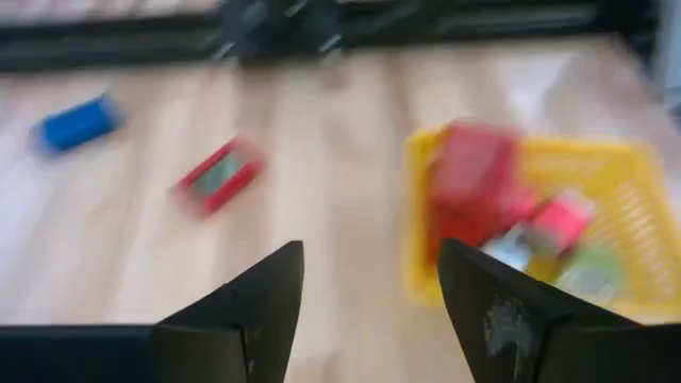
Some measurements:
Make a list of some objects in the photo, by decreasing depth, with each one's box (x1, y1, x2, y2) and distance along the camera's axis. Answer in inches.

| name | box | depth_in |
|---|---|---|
| blue cylinder | [37, 95, 120, 152] | 12.2 |
| red box | [173, 138, 263, 215] | 11.4 |
| light green object | [194, 151, 242, 196] | 11.0 |
| white object | [481, 224, 532, 271] | 8.6 |
| yellow plastic basket | [405, 131, 681, 322] | 8.5 |
| light green object | [555, 244, 624, 304] | 8.1 |
| red rectangular box | [430, 122, 517, 210] | 7.7 |
| red box | [429, 122, 518, 257] | 7.5 |

